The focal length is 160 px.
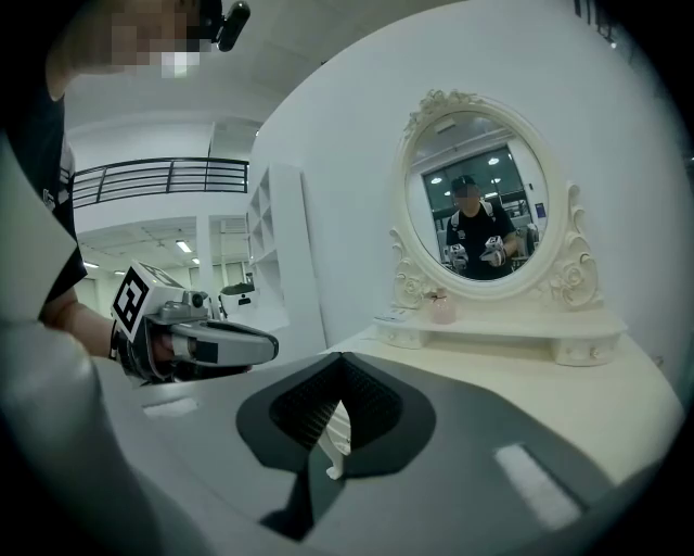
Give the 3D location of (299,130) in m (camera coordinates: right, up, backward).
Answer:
(-0.396, 1.253, -1.127)

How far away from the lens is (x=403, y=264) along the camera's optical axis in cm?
59.6

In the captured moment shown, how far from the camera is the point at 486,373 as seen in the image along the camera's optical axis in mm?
288

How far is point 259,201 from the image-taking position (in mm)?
1216

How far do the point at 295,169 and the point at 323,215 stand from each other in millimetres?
512

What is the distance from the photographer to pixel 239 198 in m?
2.632

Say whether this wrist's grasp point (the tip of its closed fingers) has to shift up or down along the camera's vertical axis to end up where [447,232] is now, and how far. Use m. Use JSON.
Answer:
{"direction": "up", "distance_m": 0.197}

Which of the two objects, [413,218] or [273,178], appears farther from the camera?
[273,178]

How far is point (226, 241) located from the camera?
3.421 metres

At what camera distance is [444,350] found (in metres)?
0.438

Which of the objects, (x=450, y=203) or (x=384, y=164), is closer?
(x=450, y=203)

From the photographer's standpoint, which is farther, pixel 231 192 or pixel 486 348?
pixel 231 192

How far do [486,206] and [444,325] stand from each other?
387 mm

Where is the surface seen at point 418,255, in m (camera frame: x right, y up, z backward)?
(0.253, 0.068, -0.543)

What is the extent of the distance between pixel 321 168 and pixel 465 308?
1.097 metres

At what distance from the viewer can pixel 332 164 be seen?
0.874m

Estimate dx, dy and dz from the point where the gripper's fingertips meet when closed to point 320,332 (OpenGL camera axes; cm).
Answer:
(-17.5, -36.7, -104.1)

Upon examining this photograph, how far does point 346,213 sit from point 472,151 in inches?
24.52

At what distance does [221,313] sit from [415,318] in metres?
2.786

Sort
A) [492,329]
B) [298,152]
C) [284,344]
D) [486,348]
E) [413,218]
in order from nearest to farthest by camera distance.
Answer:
[492,329] < [486,348] < [413,218] < [284,344] < [298,152]

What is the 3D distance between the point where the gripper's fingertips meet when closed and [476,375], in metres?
0.417

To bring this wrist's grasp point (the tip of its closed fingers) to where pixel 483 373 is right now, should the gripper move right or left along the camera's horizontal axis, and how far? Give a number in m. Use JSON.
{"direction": "right", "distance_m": 0.340}

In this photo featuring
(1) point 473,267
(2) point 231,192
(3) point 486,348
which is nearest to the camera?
(3) point 486,348

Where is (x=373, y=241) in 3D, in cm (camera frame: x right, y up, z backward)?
(12.7, 15.1, -72.5)

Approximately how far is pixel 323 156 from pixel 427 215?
0.805 meters

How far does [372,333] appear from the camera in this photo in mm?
657

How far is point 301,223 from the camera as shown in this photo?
1.126 metres
